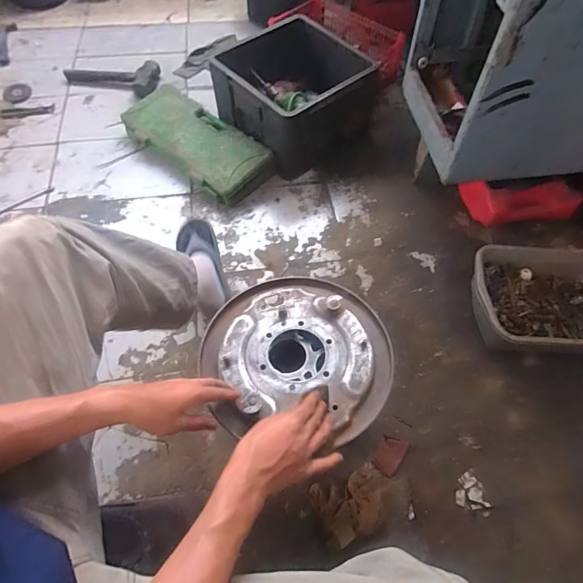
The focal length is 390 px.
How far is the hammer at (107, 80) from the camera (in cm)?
141.0
